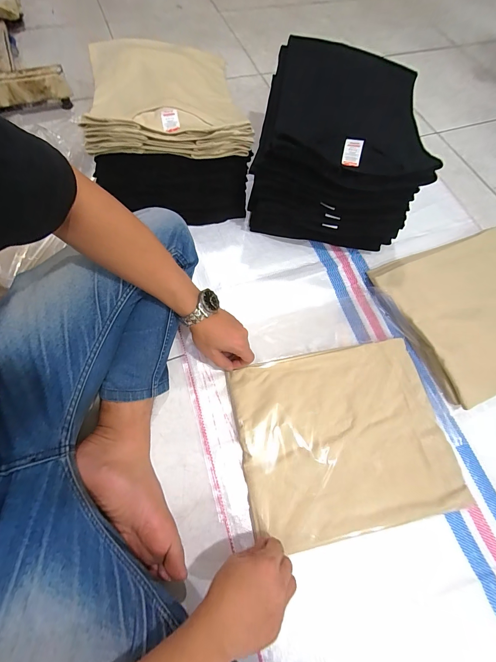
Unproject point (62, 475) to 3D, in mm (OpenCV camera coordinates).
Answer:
(-223, 171, 345)

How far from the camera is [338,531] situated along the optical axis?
1.461 ft

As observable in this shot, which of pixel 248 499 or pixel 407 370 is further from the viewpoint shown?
pixel 407 370

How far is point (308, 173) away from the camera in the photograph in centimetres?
48.4

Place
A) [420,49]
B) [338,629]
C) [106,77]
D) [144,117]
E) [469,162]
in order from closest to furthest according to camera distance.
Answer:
[338,629]
[144,117]
[106,77]
[469,162]
[420,49]

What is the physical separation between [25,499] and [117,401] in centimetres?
15.0

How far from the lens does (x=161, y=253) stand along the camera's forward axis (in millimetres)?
385

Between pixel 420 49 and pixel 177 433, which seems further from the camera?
pixel 420 49

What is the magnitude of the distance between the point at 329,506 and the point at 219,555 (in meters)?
0.176

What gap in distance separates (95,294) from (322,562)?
0.497 m

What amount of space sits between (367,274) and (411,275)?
8.0 cm

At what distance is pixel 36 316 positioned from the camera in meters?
0.370

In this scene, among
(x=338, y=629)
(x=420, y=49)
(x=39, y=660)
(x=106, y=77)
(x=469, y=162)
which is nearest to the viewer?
(x=39, y=660)

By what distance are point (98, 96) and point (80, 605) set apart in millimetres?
786

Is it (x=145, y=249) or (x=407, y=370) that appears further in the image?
(x=407, y=370)

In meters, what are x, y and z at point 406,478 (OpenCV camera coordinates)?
(0.248, 0.231, 0.478)

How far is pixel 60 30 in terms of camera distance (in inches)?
32.91

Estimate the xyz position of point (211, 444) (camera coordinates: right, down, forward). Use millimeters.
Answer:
(-61, 184, 482)

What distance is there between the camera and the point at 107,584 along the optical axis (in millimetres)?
320

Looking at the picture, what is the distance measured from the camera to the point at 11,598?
27.7cm

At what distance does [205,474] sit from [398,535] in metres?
0.301

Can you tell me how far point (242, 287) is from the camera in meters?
0.593

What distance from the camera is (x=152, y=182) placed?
534 mm
